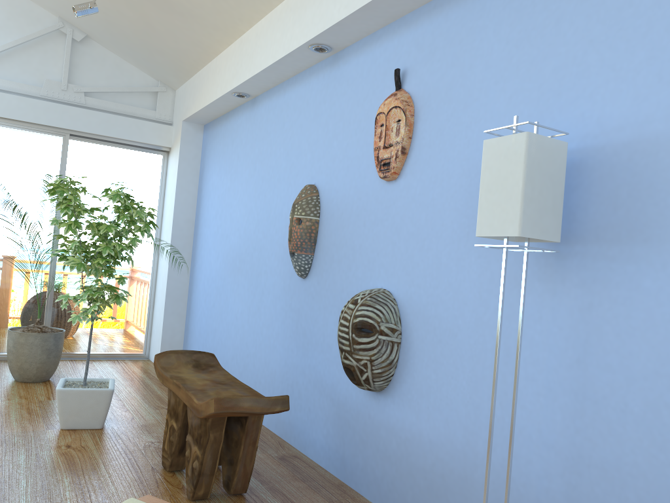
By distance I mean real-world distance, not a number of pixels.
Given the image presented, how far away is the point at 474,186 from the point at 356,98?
41.8 inches

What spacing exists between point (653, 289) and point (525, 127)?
0.71 m

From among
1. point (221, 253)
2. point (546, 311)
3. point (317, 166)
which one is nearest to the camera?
point (546, 311)

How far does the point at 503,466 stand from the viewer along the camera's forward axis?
1939 mm

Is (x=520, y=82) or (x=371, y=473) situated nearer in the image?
(x=520, y=82)

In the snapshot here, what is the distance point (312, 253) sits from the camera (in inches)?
127

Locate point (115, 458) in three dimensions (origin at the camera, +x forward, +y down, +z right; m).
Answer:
(2.82, 1.00, -1.07)

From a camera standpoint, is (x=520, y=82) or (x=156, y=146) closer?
(x=520, y=82)

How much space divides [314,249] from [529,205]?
5.60ft

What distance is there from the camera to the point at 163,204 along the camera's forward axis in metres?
5.52

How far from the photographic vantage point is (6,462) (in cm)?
265

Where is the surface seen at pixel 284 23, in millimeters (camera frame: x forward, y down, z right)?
(3381, -1325, -295)

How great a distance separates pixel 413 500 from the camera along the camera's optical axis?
2.32 meters

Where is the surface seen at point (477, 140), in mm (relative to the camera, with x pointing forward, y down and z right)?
(2183, -417, 538)

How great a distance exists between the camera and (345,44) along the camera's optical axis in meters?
3.09

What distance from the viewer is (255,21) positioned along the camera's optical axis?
376 cm

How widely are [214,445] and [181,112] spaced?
3.65 m

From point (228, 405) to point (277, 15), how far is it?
2.39 metres

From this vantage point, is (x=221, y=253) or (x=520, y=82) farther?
(x=221, y=253)

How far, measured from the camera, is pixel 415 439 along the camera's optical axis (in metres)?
2.34

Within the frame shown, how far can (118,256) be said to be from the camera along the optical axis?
3.38 meters

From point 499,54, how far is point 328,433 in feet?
6.33

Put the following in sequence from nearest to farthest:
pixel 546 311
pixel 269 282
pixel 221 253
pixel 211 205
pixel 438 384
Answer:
pixel 546 311
pixel 438 384
pixel 269 282
pixel 221 253
pixel 211 205
